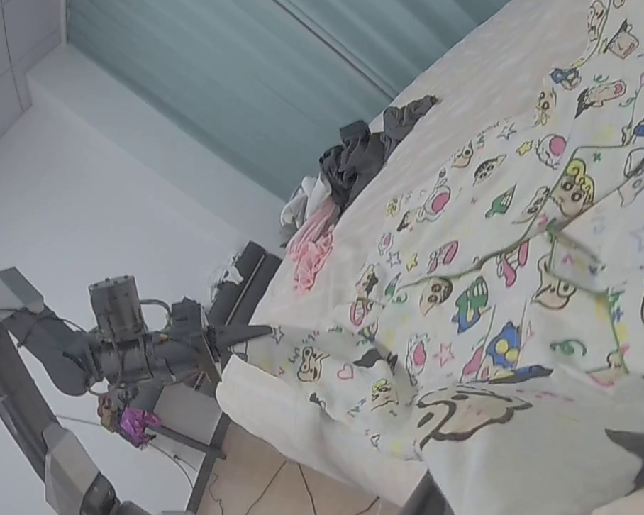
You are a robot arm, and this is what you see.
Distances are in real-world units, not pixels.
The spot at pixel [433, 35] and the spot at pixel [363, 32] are 0.36m apart.
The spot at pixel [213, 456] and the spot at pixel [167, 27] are 2.86m apart.
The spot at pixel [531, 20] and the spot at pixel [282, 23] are 1.53m apart.
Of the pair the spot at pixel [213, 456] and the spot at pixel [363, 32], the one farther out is the spot at pixel [213, 456].
